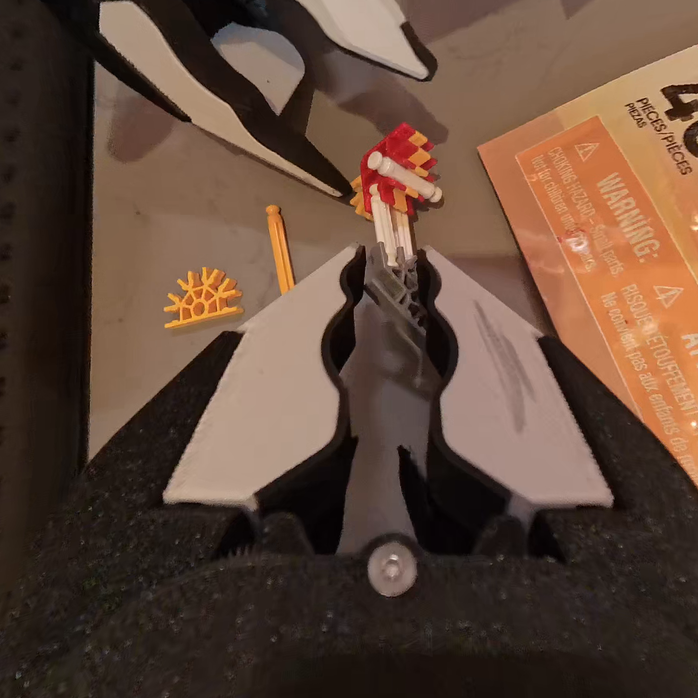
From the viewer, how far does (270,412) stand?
0.080 m

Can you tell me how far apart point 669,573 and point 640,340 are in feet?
0.300

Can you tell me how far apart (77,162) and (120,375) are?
117 mm

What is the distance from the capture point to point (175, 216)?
216 millimetres

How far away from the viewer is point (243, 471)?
72mm

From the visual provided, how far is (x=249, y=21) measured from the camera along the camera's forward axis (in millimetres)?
170

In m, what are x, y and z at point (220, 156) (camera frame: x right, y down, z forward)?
(-0.062, -0.096, 0.208)

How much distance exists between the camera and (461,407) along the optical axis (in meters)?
0.078

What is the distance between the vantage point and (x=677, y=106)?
126mm

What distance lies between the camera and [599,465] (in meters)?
0.067

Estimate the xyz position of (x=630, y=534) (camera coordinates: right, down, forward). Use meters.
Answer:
(0.039, 0.025, 0.059)

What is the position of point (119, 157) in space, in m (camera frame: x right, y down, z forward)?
(-0.122, -0.105, 0.233)

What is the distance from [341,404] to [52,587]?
0.145 feet

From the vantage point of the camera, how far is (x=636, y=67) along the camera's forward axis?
0.453 feet

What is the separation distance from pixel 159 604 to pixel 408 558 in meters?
0.029

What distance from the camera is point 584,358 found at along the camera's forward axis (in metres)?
0.133
